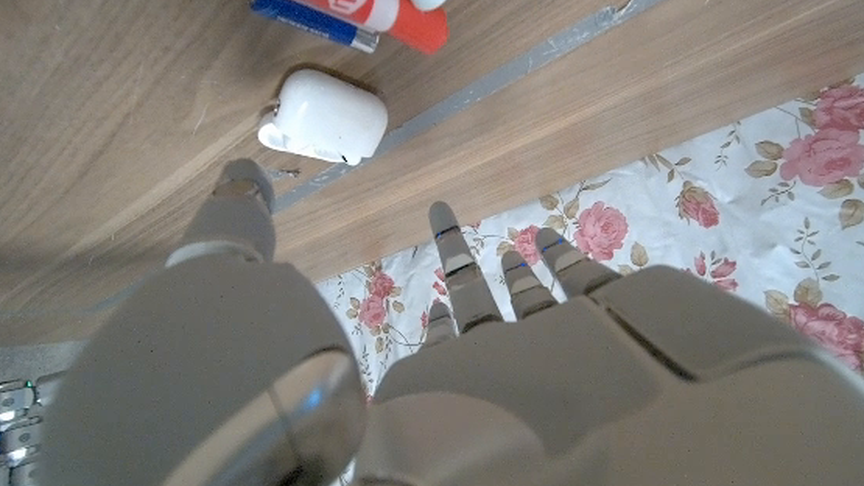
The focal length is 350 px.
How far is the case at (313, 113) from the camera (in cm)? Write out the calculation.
Real span: about 5.7 cm
Edges: (274, 104), (385, 131)
Span in pixels = sqrt((385 - 274)^2 + (131 - 104)^2) = 114 px
Distance = focal length * real span / span in pixels = 350 * 5.7 / 114 = 17.5 cm
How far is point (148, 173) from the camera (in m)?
0.218
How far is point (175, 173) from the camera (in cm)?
22.4
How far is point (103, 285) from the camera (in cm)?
38.1
